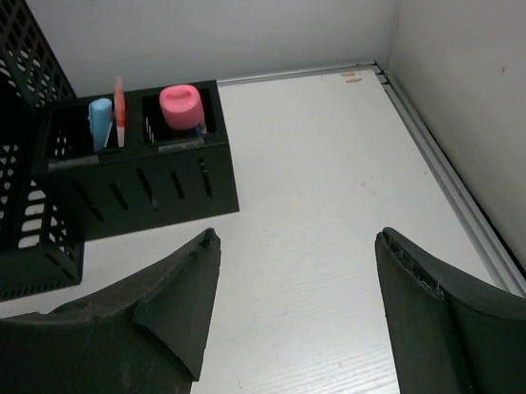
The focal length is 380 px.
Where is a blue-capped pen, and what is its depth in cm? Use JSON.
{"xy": [100, 108], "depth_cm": 39.0}
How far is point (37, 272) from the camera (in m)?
0.371
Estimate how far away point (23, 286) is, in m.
0.384
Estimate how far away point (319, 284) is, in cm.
42.4
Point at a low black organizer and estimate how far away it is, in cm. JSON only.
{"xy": [168, 178], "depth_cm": 39.2}
